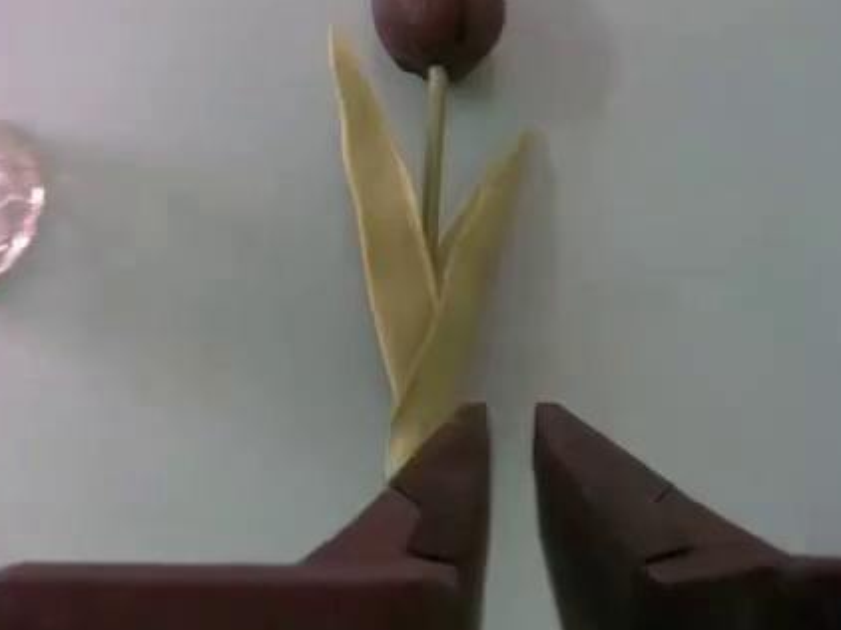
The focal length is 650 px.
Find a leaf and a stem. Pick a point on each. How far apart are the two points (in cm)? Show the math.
Leaf: pixel (389, 228), depth ≈ 17.5 cm
Stem: pixel (439, 82), depth ≈ 17.8 cm
Gap across the image ≈ 4.3 cm
Depth gap = 17.8 − 17.5 = 0.3 cm
Total distance = √(gap across the image² + depth gap²) = √(4.3² + 0.3²) = 4.3 cm
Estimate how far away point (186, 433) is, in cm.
17.7
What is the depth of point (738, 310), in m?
0.174
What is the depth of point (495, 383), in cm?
17.4
